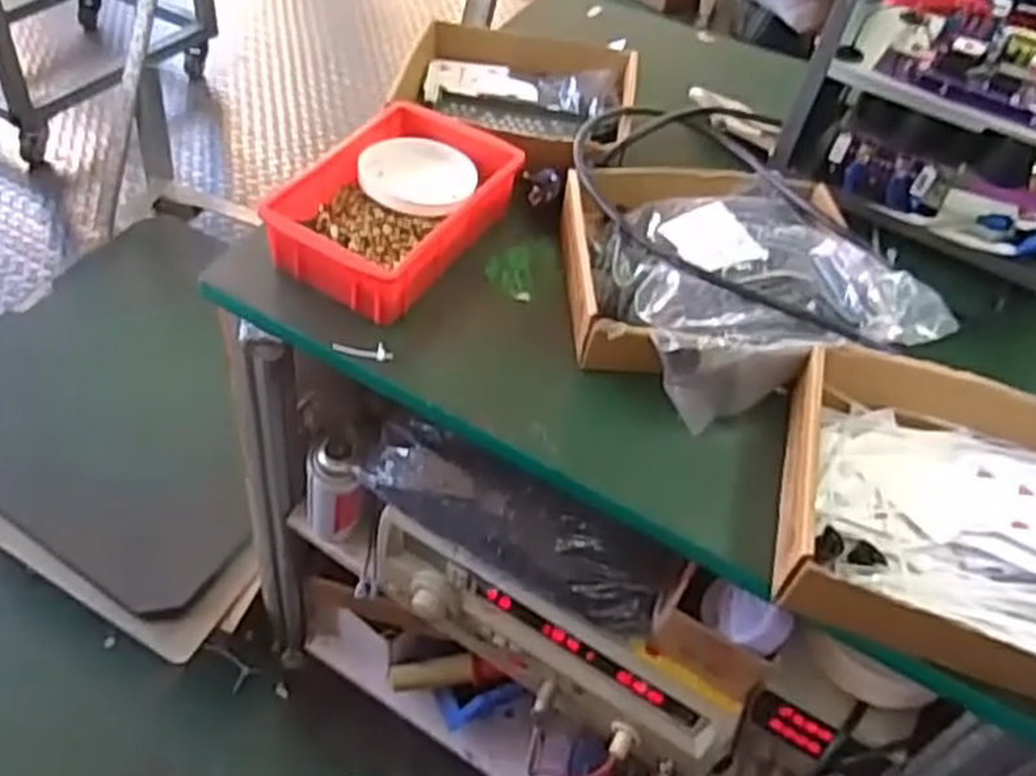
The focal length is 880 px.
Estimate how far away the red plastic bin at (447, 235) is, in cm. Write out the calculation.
Edges: (302, 284), (464, 122)
Actual size ≈ 18.9 cm
Size in the image = √((464 - 302)² + (284 - 122)²) = 229 px
Depth = focal length · actual size / size in the image = 880 · 18.9 / 229 = 72.6 cm
